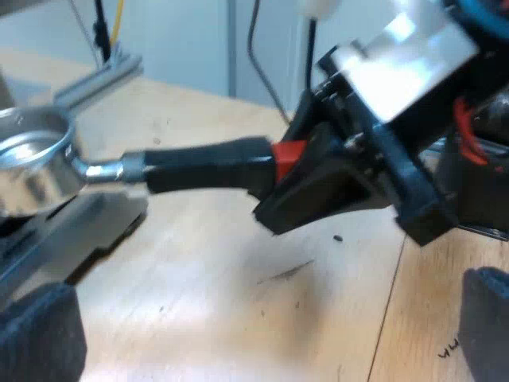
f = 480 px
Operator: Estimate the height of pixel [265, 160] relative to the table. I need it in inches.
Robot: 7.2
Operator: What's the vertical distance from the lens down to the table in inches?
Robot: 12.8
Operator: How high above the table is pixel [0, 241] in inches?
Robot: 2.2
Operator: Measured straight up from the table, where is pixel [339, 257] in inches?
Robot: 0.0
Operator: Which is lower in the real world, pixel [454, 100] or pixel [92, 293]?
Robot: pixel [92, 293]
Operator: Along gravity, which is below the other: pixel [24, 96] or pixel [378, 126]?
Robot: pixel [24, 96]
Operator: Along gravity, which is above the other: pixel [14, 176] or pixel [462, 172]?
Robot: pixel [14, 176]
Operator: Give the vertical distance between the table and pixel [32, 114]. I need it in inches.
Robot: 6.6
